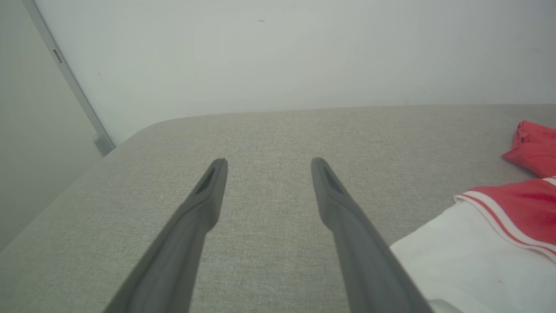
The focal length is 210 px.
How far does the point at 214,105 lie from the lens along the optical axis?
0.650 meters

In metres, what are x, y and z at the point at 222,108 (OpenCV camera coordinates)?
(-0.165, -0.125, 0.650)

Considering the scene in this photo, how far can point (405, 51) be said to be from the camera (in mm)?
507

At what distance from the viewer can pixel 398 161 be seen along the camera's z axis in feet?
0.861

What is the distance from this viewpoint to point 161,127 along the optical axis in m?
0.454

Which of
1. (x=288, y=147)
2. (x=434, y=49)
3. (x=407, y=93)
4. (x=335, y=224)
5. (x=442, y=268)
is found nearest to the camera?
(x=335, y=224)

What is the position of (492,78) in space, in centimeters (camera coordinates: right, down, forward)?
(55.6, -18.1, 51.4)

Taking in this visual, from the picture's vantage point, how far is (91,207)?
0.265m

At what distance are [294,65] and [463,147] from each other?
410 mm

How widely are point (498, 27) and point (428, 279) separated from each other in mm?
626

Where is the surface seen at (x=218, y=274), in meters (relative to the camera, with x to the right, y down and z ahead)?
(-0.049, 0.106, 0.178)

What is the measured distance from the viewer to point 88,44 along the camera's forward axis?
0.582 metres

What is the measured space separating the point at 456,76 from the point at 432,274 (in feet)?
1.883

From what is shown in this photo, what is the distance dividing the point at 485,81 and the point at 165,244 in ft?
2.499

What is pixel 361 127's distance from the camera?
13.62 inches

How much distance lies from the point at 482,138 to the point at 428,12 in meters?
0.343

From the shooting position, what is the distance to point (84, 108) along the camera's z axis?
2.226 ft

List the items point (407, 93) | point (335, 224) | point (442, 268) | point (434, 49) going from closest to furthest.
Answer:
point (335, 224) < point (442, 268) < point (434, 49) < point (407, 93)

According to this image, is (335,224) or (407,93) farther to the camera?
(407,93)

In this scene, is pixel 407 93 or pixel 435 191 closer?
pixel 435 191

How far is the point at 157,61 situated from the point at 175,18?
0.135m

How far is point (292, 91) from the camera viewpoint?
1.957 feet

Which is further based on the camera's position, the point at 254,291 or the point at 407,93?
the point at 407,93
